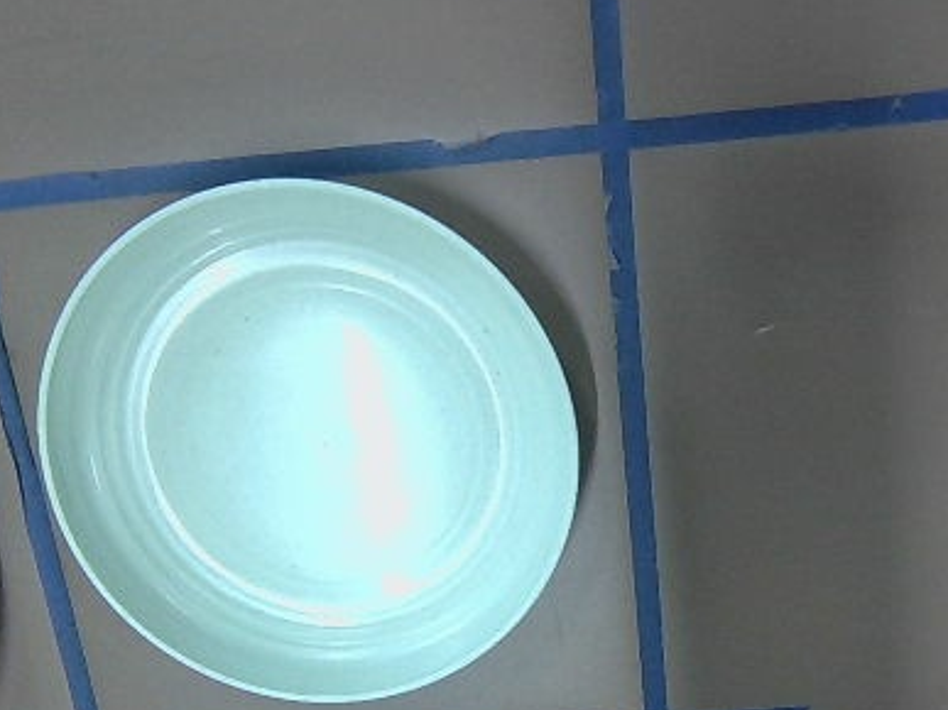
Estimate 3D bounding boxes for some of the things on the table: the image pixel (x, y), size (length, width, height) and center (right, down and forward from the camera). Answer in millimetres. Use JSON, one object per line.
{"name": "white plate", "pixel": [304, 439], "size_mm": [194, 191, 20], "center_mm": [-59, 37, 441]}

